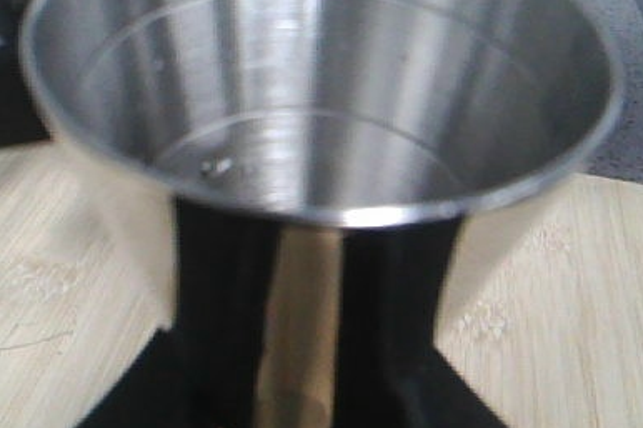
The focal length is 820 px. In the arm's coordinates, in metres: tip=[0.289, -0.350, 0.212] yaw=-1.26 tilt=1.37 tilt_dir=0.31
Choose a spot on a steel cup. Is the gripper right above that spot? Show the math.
Steel cup: at (322, 59)
Where the gripper would land: (288, 343)
Error right in the image ≈ 0.000 m
Error up in the image ≈ -0.002 m
Image right, in the arm's axes = (cos(yaw), sin(yaw)) = (cos(-1.26), sin(-1.26)) = (0.306, -0.952)
Image up, in the arm's axes = (-sin(yaw), cos(yaw)) = (0.952, 0.306)
Move = error right × image right + error up × image up = 0.000 × (0.306, -0.952) + (-0.002) × (0.952, 0.306) = (-0.002, -0.001) m
New position = tip + move = (0.289, -0.350) + (-0.002, -0.001) = (0.287, -0.351) m
Distance to move = √((-0.002)² + (-0.001)²) = 0.002 m
Lined up (within 0.02 m)? 0.002 < 0.02, so yes
